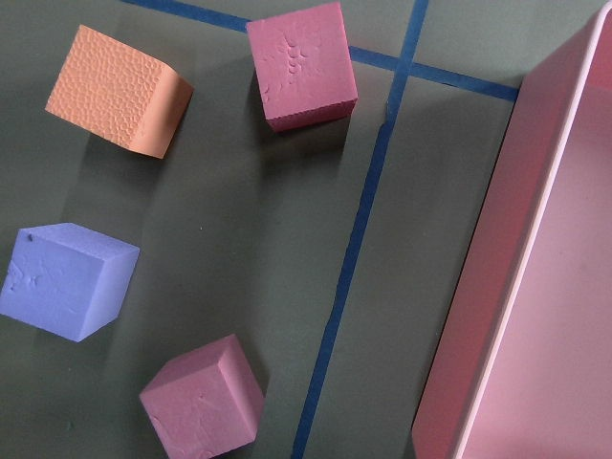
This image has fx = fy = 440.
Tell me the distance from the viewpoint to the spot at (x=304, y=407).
0.355 m
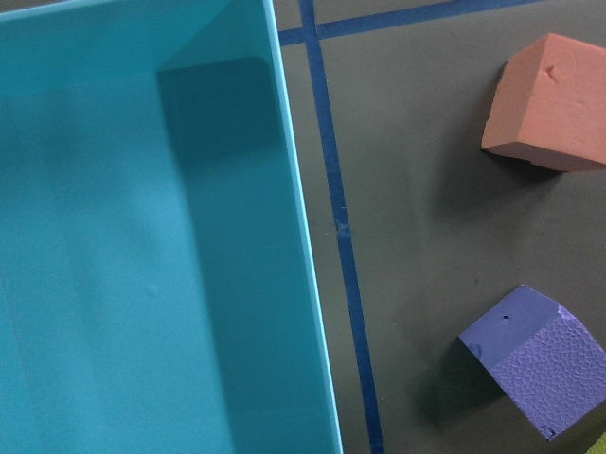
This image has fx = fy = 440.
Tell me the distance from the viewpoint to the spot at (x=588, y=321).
0.311 m
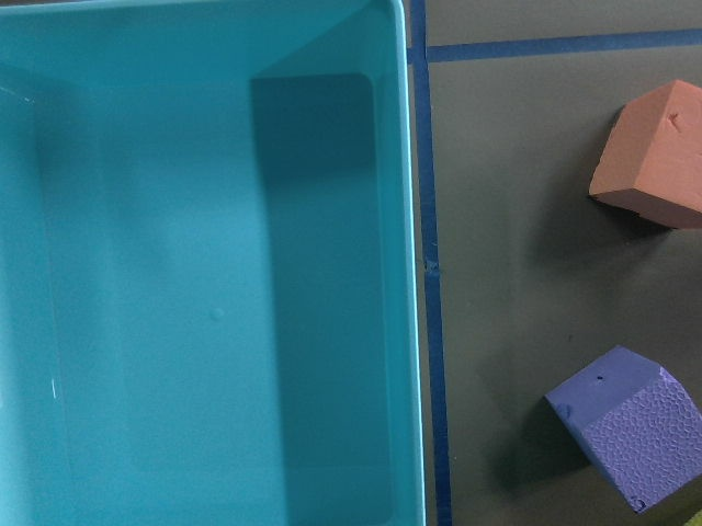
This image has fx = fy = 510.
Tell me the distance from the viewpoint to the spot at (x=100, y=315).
0.336 m
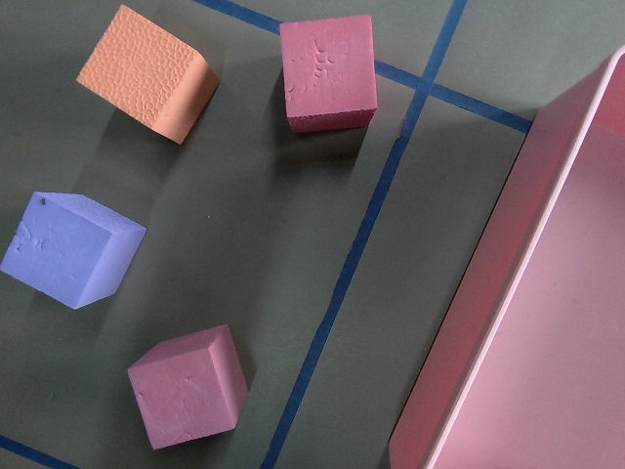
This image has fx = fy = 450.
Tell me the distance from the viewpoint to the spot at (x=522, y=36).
0.348 m
